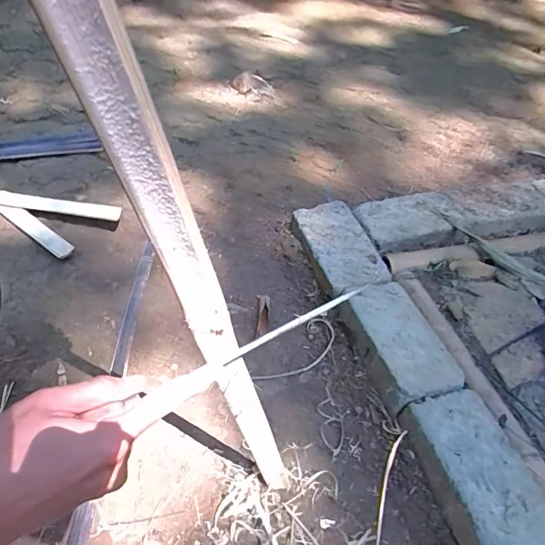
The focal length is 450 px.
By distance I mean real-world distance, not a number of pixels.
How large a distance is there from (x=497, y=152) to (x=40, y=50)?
4.606ft

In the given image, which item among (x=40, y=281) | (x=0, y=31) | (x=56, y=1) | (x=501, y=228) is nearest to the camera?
(x=56, y=1)

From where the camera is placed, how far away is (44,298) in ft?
2.354

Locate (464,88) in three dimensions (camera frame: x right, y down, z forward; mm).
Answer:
(616, -589, 1598)

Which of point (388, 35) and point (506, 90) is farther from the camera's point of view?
point (388, 35)

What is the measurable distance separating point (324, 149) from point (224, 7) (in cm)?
124.0

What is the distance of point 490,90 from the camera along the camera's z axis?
5.261 feet

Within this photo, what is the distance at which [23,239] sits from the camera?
0.807 m

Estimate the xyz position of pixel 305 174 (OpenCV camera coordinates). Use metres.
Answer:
(0.073, -0.226, 1.091)

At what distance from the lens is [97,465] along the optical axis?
9.29 inches

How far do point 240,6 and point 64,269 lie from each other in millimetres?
1705

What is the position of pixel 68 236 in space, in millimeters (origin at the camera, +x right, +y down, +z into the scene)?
(-403, -70, 852)

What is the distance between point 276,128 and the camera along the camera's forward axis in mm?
1230

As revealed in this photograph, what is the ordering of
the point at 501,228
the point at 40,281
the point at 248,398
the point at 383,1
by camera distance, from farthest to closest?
the point at 383,1 > the point at 501,228 > the point at 40,281 > the point at 248,398

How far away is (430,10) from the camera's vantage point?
2177 millimetres

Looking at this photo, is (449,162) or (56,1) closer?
(56,1)

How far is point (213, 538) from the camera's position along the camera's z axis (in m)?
0.523

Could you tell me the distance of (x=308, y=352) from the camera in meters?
0.729

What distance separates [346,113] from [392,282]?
2.437ft

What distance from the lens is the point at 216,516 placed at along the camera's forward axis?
0.544m

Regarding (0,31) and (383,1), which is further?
(383,1)

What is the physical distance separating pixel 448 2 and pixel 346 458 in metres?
2.341

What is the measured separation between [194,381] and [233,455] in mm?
354
